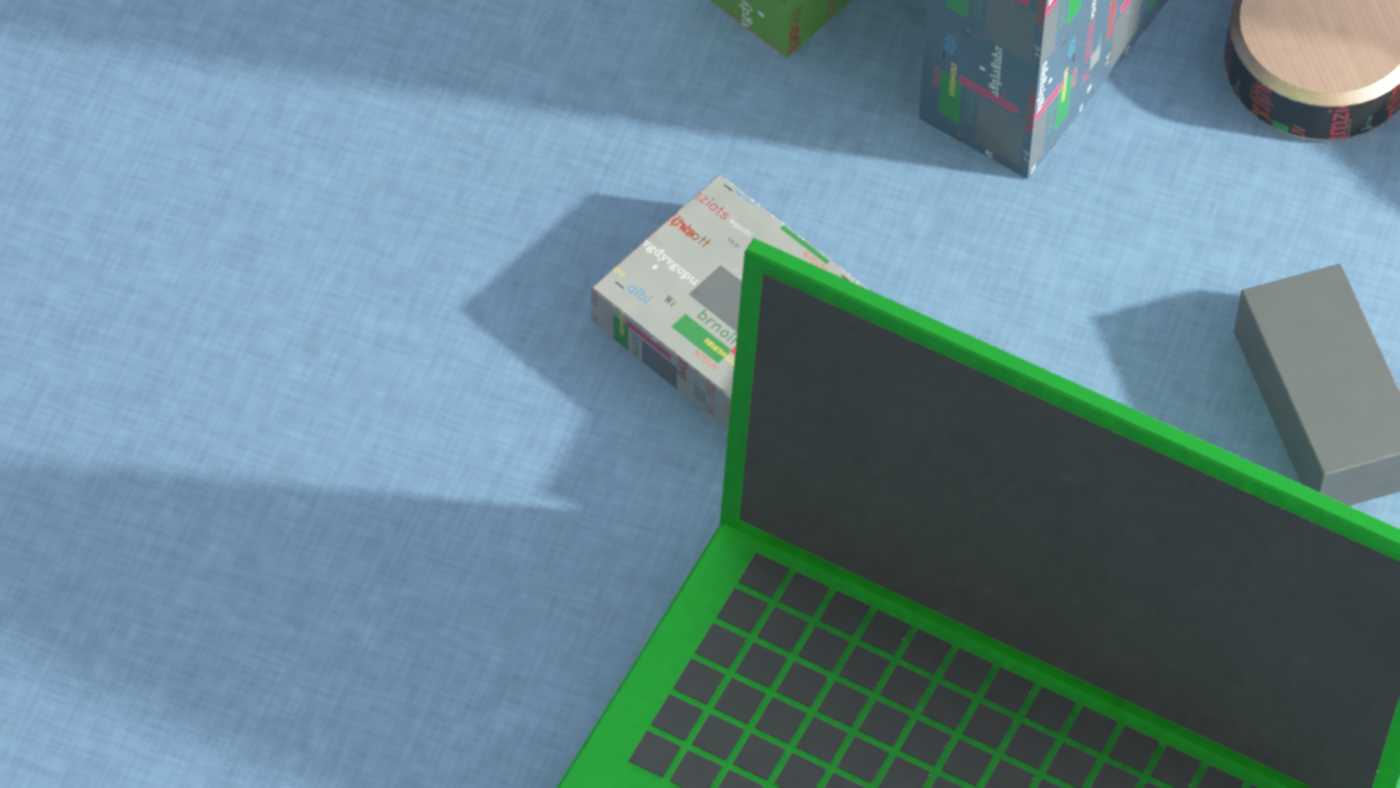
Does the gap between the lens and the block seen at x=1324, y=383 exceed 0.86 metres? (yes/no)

Yes.

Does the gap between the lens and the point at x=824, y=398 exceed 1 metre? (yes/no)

Yes.

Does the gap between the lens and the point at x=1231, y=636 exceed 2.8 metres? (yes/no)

No.

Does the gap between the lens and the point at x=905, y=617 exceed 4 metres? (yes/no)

No.

